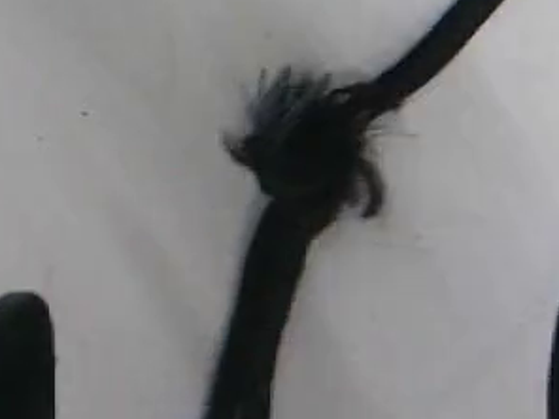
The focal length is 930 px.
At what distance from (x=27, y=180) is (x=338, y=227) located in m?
0.068

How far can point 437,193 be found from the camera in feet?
0.652

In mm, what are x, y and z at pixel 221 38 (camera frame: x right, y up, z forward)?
(-12, 36, 193)

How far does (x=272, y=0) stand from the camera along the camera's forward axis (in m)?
0.191

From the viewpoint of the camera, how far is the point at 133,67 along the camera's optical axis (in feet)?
0.639

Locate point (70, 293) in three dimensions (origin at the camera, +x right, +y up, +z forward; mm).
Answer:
(-46, -18, 207)

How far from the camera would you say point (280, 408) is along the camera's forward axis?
211mm

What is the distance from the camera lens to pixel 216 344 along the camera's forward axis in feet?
0.682

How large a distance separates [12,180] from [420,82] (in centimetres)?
9.0

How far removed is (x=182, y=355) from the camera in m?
0.209

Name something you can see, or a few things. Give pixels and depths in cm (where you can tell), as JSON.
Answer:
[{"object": "knot", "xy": [304, 151], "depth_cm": 19.7}, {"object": "doubled cord", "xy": [248, 408]}]

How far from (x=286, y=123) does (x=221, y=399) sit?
0.063 metres

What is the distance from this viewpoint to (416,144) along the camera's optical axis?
0.645 feet

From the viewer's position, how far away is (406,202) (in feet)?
0.654

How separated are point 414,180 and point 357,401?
0.168ft
